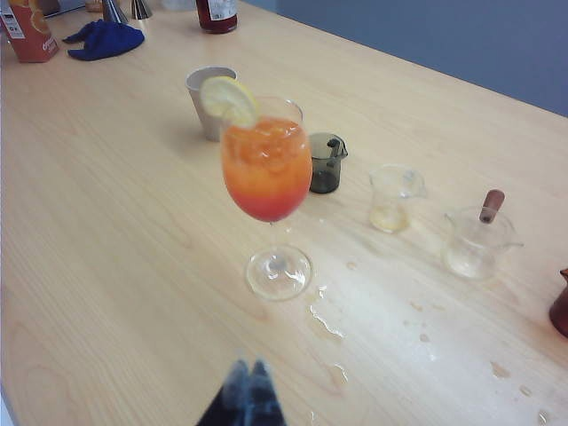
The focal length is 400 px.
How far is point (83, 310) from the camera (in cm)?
43.2
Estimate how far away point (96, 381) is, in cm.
37.7
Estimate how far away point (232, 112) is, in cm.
32.4
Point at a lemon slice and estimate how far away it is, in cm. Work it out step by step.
Position in the image: (225, 98)
Edge pixels: (200, 88), (257, 111)
Apparent size = √((257 - 200)² + (111 - 88)²) = 61 px
True size ≈ 4.8 cm
Distance = focal length · true size / apparent size = 400 · 4.8 / 61 = 31.5 cm
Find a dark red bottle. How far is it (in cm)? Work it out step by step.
Position in the image: (216, 22)
Edge pixels: (199, 16), (236, 16)
Apparent size = 236 - 199 = 37 px
True size ≈ 8.4 cm
Distance = focal length · true size / apparent size = 400 · 8.4 / 37 = 90.8 cm
